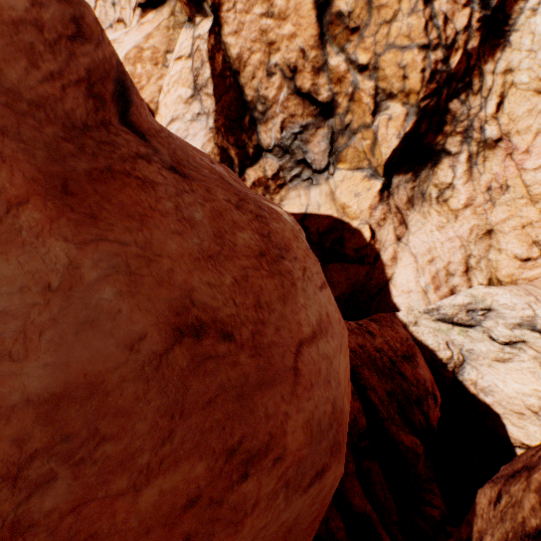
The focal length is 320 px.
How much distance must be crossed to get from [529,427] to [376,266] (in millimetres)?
8583

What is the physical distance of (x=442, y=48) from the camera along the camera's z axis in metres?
13.8

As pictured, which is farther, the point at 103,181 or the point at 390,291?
the point at 390,291

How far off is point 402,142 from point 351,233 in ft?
16.2

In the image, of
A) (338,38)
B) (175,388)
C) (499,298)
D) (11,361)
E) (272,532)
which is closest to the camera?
(11,361)

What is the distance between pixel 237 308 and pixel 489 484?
6.04 metres

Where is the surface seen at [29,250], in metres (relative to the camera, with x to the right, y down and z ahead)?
(-1.24, -0.11, 1.57)

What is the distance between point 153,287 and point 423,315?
14.8 m

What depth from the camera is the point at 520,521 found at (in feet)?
14.3

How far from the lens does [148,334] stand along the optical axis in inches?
74.9

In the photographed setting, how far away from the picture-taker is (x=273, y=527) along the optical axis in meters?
2.51

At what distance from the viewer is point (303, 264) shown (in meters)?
4.11

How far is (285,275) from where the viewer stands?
3510mm

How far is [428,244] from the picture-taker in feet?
54.6

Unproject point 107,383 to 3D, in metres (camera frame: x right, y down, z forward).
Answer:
(-0.89, 0.61, 1.69)

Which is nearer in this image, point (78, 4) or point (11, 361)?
point (11, 361)

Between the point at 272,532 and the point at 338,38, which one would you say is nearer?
the point at 272,532

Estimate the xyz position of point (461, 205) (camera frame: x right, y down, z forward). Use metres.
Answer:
(9.70, -3.33, 16.74)

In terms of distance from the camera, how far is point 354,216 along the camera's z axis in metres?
16.8

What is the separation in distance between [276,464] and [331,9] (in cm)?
1801

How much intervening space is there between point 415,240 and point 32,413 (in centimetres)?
1783

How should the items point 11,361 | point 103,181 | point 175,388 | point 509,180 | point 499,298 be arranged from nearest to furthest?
point 11,361 → point 175,388 → point 103,181 → point 499,298 → point 509,180

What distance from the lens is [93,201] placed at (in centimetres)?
201
